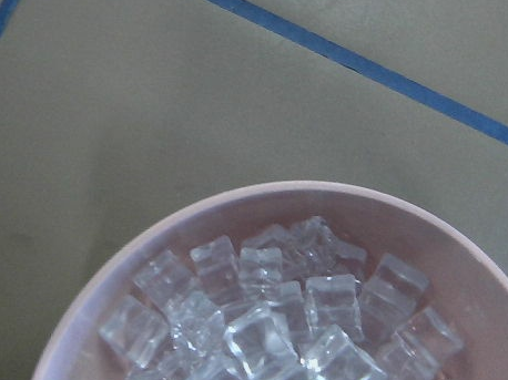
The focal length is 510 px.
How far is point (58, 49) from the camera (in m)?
0.29
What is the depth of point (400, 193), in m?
0.30
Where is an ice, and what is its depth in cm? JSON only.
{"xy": [134, 330], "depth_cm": 23.3}
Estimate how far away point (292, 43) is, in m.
0.30
